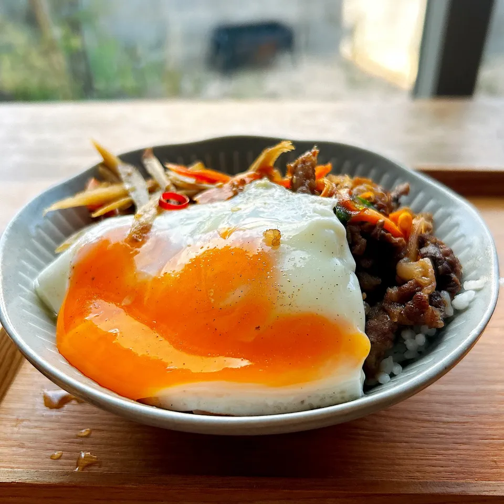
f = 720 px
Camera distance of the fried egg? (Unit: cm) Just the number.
23.6
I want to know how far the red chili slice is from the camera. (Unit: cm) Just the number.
28.5
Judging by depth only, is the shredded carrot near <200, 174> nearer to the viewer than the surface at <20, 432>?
No.
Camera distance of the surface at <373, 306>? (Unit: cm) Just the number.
25.7
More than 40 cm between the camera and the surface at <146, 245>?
No.
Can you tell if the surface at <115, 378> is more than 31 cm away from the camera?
No.
